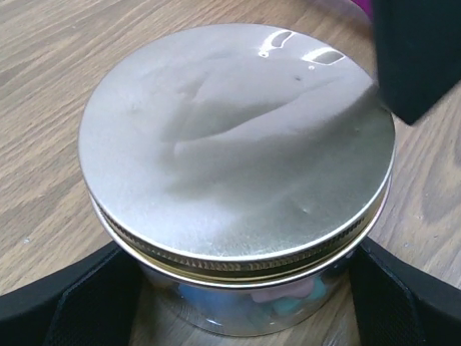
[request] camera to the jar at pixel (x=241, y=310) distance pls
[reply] About 108 mm.
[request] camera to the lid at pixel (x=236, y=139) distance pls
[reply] About 98 mm.
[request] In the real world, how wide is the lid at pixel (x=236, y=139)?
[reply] 77 mm or so.
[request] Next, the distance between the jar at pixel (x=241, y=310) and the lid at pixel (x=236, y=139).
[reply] approx 47 mm
